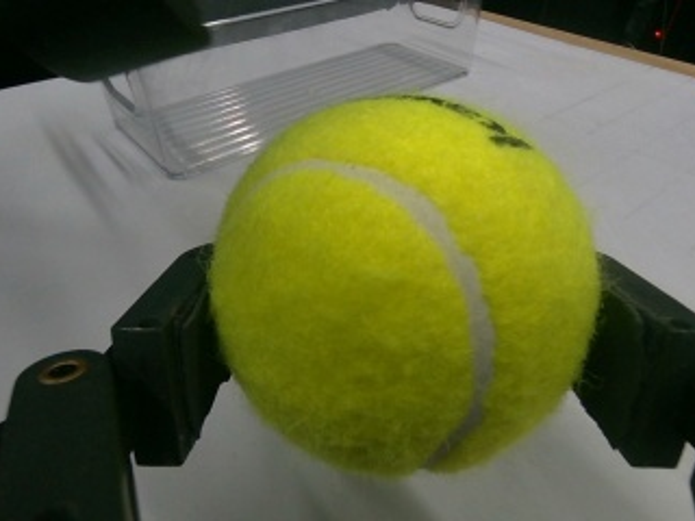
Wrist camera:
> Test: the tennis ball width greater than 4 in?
No
